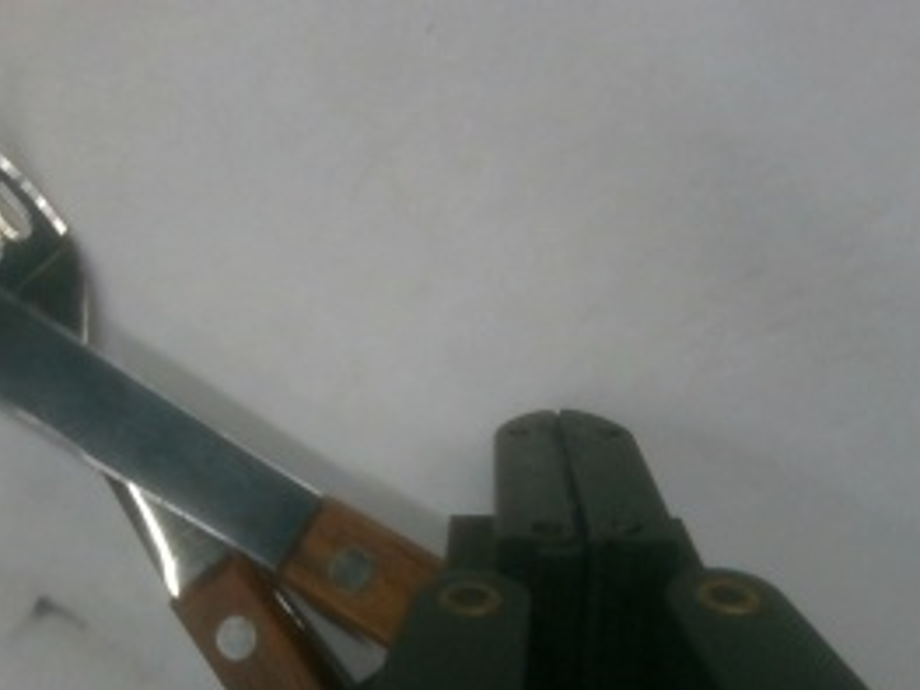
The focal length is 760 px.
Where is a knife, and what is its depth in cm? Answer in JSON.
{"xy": [358, 569], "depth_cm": 9.1}
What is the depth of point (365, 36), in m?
0.13
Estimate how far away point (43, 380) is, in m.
0.10
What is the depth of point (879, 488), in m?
0.11
